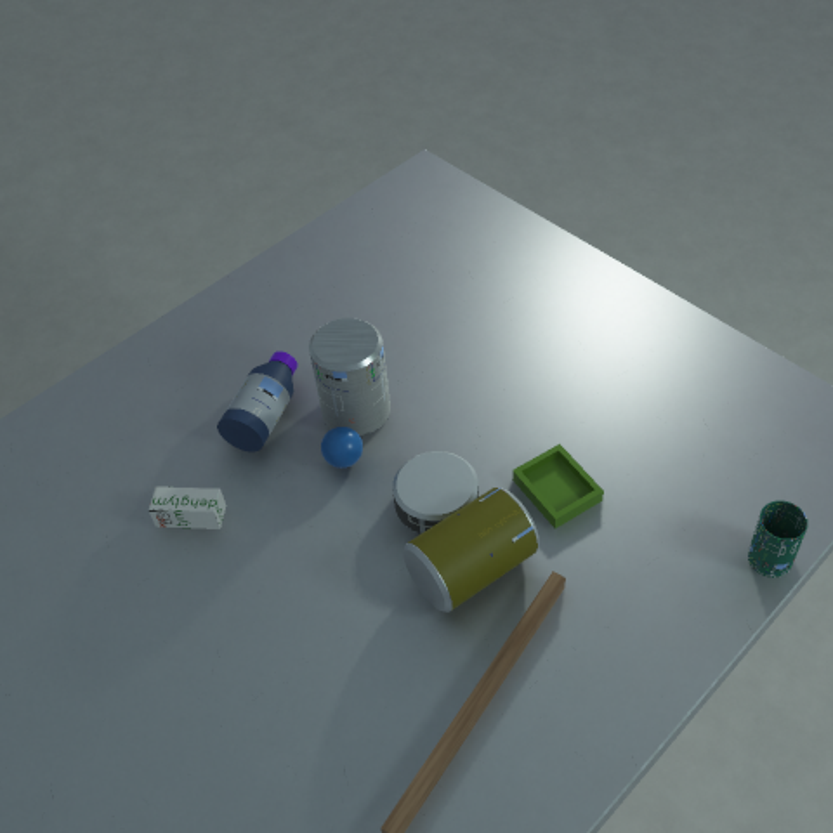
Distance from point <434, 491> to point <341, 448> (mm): 110 millimetres
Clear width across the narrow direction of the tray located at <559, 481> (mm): 48 millimetres
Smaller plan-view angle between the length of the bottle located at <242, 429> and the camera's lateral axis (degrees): 70°
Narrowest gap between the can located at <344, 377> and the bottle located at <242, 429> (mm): 30 millimetres
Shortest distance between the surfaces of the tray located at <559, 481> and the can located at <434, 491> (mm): 39 millimetres
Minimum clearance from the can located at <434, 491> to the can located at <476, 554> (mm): 5 millimetres
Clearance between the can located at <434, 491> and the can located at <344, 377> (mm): 72 millimetres
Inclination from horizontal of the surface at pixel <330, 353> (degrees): 1°
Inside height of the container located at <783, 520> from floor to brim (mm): 61 millimetres
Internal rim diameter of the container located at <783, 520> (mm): 42 millimetres
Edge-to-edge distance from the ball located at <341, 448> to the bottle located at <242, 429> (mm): 58 millimetres
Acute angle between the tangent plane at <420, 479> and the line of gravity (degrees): 90°
